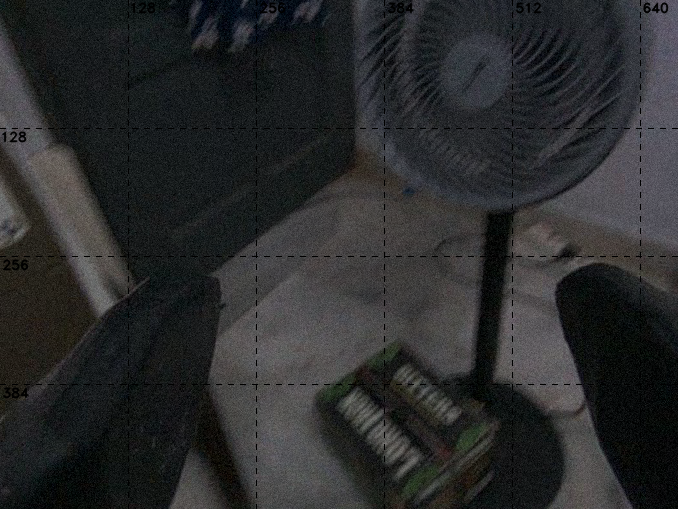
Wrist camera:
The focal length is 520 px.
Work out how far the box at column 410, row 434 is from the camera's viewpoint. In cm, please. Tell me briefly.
Estimated at 75.6cm.
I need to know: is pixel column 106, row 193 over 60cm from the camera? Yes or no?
yes
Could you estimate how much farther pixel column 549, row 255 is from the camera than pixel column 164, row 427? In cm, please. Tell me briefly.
Looks like 115.7cm.
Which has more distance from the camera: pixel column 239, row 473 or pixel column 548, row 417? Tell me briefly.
Pixel column 548, row 417, I'd say.
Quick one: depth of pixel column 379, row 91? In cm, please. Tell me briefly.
About 52.1cm from the camera.
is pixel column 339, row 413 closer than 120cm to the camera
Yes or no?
yes
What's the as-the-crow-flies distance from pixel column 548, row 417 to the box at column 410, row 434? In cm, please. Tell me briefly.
Looks like 29.1cm.
